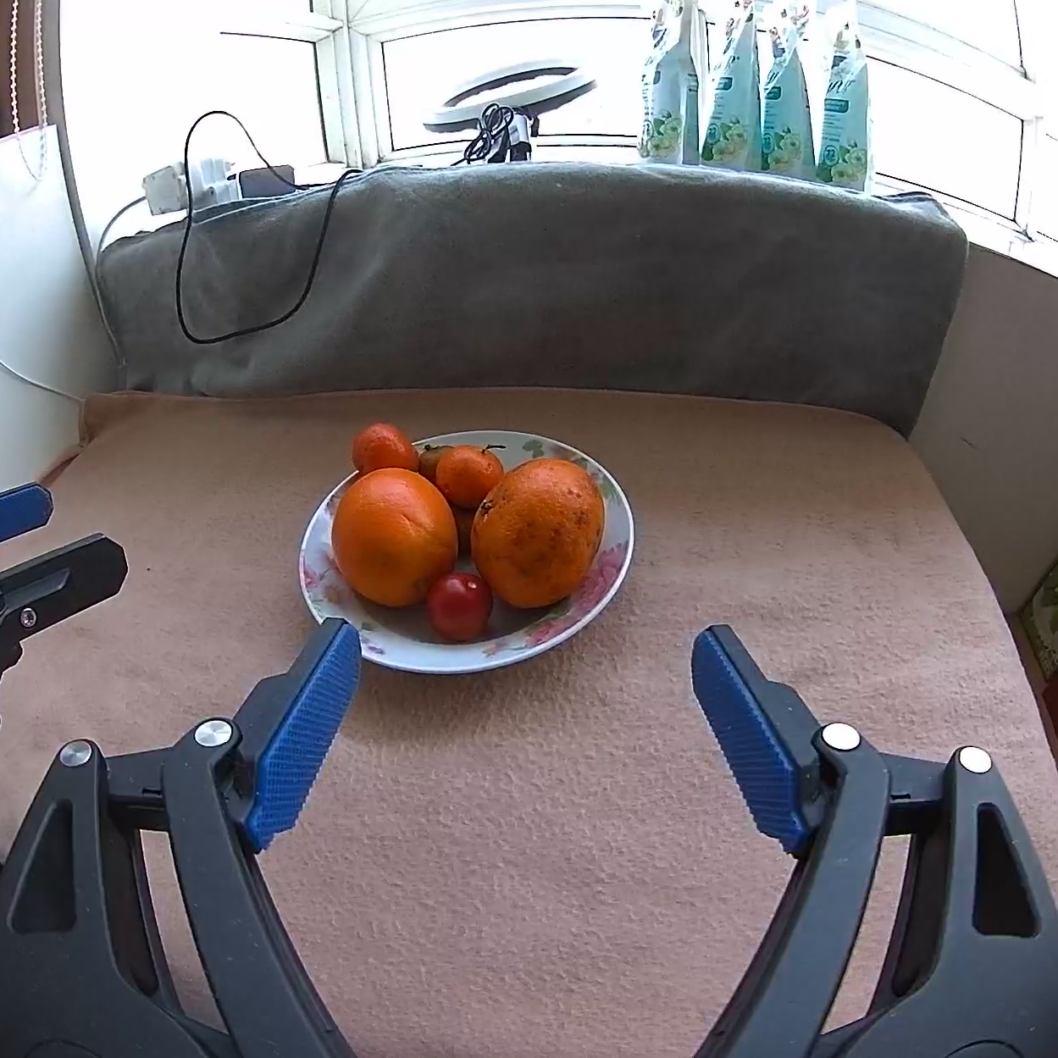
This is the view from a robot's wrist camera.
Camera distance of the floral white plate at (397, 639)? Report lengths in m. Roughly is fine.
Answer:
Somewhere near 0.24 meters.
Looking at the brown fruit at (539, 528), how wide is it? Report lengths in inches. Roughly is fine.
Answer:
Just about 2 inches.
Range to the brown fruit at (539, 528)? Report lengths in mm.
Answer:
Close to 222 millimeters.
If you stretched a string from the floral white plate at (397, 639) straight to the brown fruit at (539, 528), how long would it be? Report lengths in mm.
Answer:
Close to 87 millimeters.
